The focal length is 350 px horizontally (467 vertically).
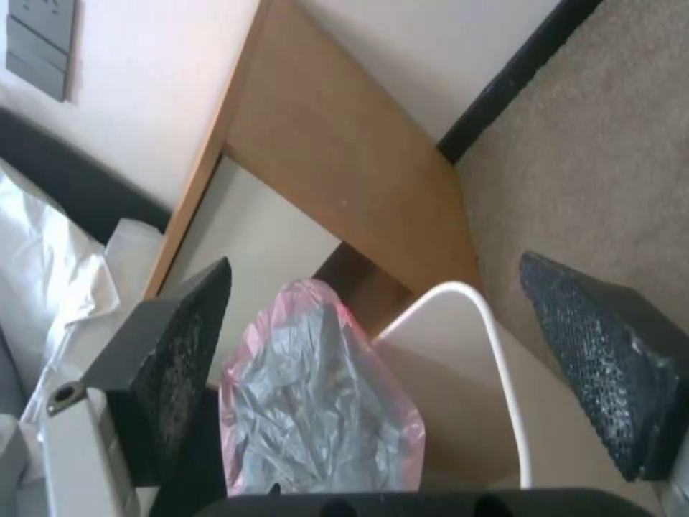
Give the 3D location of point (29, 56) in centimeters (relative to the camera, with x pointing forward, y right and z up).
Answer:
(61.9, -56.1, 27.0)

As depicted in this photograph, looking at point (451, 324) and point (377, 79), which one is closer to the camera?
point (451, 324)

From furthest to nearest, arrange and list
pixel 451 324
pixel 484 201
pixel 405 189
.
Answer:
1. pixel 484 201
2. pixel 405 189
3. pixel 451 324

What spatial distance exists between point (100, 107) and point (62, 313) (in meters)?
0.303

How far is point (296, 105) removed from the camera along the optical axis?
0.443 meters

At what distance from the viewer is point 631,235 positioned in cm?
42.4

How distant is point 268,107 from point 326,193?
0.100 meters

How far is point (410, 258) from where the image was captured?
46.9 cm

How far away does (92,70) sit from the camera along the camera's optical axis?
634mm

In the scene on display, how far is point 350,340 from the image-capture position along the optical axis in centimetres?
29.6

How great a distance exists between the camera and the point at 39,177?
714 mm

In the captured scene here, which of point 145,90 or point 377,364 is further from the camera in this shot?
point 145,90

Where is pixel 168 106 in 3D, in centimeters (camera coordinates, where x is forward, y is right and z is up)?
(67.7, -34.4, 22.2)

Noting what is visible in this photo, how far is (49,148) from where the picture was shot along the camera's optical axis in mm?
715

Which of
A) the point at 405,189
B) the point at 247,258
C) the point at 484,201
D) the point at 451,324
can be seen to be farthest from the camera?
the point at 484,201

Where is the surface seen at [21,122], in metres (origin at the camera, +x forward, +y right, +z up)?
(0.691, -0.645, 0.203)

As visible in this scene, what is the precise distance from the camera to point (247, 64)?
0.410 metres

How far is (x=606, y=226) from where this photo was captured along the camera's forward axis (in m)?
0.449

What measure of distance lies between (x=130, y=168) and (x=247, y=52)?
49.2 cm

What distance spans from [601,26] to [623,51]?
0.062m

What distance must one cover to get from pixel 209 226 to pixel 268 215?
7.1 centimetres

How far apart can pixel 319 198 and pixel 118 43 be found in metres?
0.485

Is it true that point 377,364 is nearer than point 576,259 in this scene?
Yes
